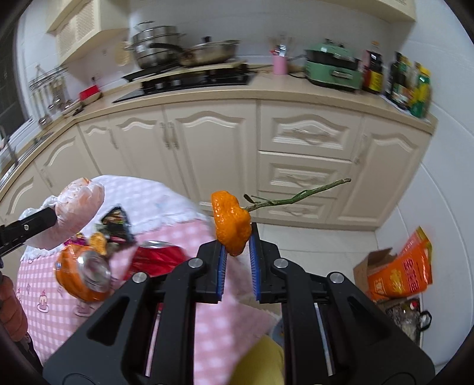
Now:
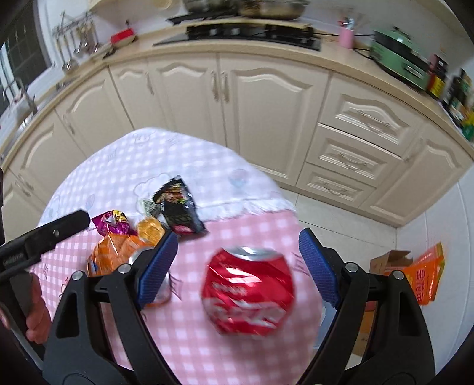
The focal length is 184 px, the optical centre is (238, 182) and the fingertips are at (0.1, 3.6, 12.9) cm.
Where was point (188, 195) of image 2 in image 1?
[125, 218]
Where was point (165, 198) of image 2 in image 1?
[109, 220]
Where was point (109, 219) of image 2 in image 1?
[72, 237]
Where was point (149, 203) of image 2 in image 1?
[99, 225]
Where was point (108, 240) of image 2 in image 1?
[69, 248]
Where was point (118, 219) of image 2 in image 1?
[78, 236]
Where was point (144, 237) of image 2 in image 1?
[93, 247]
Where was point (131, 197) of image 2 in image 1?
[90, 225]
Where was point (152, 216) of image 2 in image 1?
[99, 232]
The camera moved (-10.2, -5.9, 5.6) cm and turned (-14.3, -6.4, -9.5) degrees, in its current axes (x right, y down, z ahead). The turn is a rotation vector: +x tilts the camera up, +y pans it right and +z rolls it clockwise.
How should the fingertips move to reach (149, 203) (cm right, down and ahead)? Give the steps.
In image 1: (99, 225)
Lens distortion: too large to triangulate
Depth by eye ≈ 22.7 cm
Right of the camera ≈ -12.1 cm
Down from the camera ≈ 3.0 cm
From the fingertips = (right, down, depth) - fingertips = (-12.1, 3.0, 22.7) - (0.1, 3.6, 12.9) = (-12.2, -0.6, 9.8) cm
Between the fingers? no
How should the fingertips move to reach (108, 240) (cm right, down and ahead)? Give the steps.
In image 1: (69, 248)
Lens distortion: too large to triangulate
Depth by eye ≈ 16.9 cm
Right of the camera ≈ -15.5 cm
Down from the camera ≈ 7.0 cm
From the fingertips = (right, down, depth) - fingertips = (-15.5, 7.0, 16.9) - (0.1, 3.6, 12.9) = (-15.6, 3.4, 4.0) cm
Between the fingers? no
